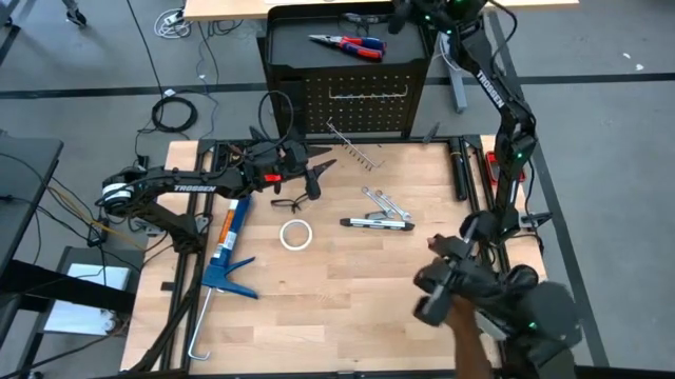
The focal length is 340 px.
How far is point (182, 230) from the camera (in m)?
0.884
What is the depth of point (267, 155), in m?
0.753
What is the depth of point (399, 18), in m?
0.703
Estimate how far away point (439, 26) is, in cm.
74.7
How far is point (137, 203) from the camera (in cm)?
68.0
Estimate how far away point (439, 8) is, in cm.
72.4
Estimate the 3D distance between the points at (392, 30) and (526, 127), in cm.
37.4
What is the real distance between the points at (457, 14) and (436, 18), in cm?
5.2
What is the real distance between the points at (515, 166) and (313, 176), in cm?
47.5
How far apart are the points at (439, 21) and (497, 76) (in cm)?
17.5
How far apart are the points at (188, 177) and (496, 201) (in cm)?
76.8
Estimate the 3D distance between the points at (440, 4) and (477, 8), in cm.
8.9
